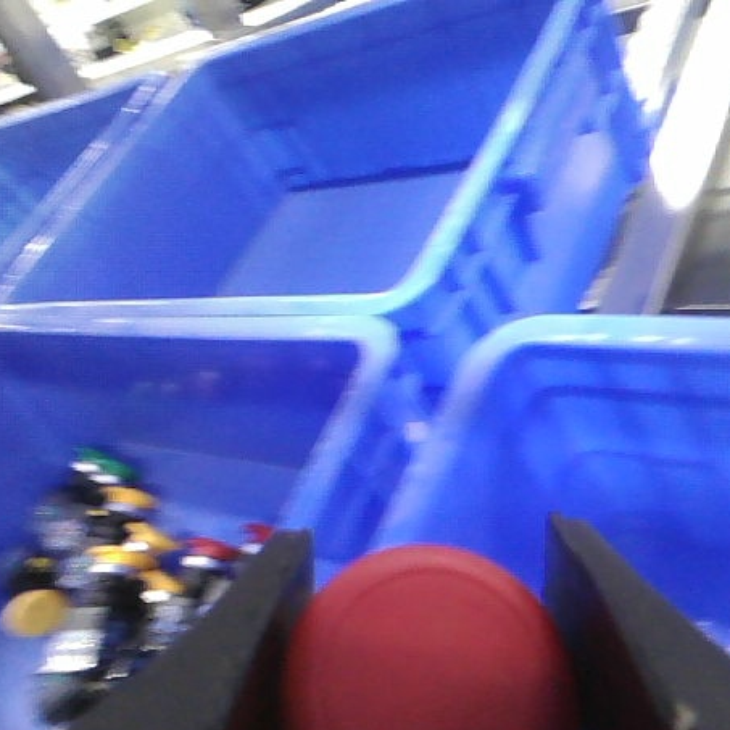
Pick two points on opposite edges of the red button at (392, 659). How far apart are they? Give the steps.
True size: about 3.4 cm
Opposite edges: (287, 659), (566, 659)
Size in pixels = 566 - 287 = 279 px
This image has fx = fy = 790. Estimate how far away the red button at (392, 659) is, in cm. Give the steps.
Distance = focal length * true size / size in pixels = 790 * 3.4 / 279 = 9.6 cm
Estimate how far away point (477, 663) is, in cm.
9.6
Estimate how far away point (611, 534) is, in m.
0.415
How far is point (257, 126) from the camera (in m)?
0.797
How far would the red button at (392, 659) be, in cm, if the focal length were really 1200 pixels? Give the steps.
Distance = focal length * true size / size in pixels = 1200 * 3.4 / 279 = 14.6 cm
